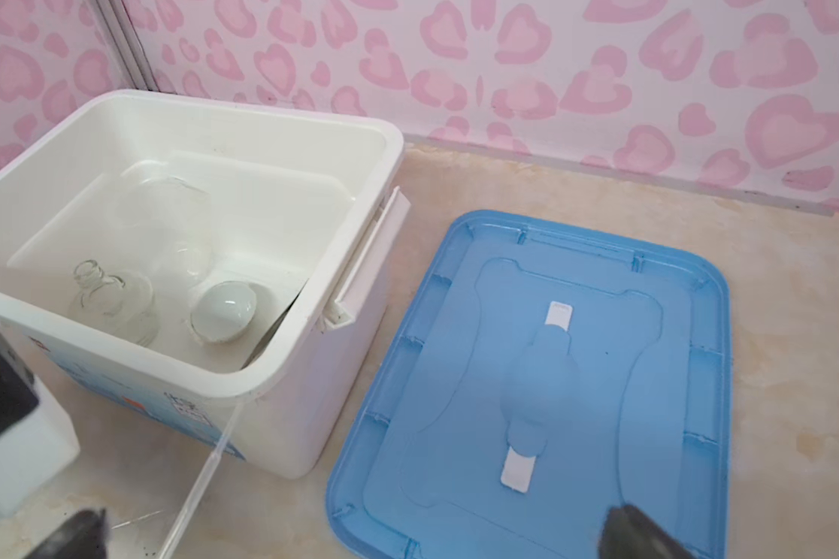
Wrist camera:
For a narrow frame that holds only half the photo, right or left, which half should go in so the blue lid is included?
right

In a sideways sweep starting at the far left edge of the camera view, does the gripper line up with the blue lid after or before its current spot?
after

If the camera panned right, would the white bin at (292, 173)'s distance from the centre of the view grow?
yes

